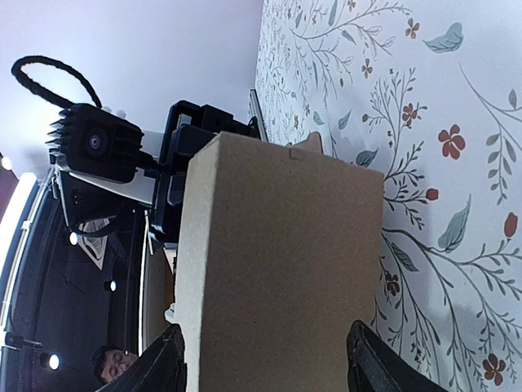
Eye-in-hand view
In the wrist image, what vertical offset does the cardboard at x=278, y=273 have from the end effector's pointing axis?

1.0cm up

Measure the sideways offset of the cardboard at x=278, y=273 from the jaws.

0.6cm right

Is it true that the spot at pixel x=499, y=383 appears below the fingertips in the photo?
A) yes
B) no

A)

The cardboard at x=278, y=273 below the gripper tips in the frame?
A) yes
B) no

B)

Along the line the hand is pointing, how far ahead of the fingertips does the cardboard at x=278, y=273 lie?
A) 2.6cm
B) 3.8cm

A)

